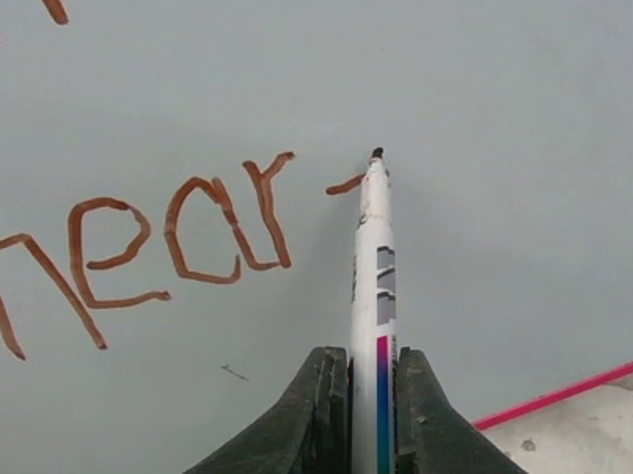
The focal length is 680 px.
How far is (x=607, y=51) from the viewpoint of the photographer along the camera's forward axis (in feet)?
0.63

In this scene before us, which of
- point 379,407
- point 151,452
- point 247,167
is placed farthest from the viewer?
point 151,452

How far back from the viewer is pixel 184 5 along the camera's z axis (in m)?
0.18

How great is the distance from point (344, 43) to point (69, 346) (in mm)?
124

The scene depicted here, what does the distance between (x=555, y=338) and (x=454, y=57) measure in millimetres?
112

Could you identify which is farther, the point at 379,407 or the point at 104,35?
the point at 104,35

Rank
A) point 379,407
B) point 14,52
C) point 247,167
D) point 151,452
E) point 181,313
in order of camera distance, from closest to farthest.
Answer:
1. point 379,407
2. point 14,52
3. point 247,167
4. point 181,313
5. point 151,452

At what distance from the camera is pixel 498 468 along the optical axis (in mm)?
79

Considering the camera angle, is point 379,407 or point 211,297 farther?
point 211,297

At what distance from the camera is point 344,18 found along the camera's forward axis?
0.18 m

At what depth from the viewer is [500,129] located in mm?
199

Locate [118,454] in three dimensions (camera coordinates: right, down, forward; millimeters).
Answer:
(-68, 76, 242)

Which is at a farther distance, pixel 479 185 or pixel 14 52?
pixel 479 185

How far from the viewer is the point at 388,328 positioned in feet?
0.48

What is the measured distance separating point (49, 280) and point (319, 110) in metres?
0.09

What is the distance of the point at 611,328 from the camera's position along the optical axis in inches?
9.50

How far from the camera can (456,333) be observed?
0.23 metres

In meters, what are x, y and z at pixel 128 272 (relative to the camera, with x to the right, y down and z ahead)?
(-0.055, 0.011, 0.210)

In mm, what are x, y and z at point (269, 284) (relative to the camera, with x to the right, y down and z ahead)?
(-14, 15, 217)

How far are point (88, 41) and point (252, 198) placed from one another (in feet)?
0.19

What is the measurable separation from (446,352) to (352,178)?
0.08 meters

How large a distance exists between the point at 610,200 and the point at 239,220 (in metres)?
0.12

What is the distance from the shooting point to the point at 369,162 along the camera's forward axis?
195 millimetres
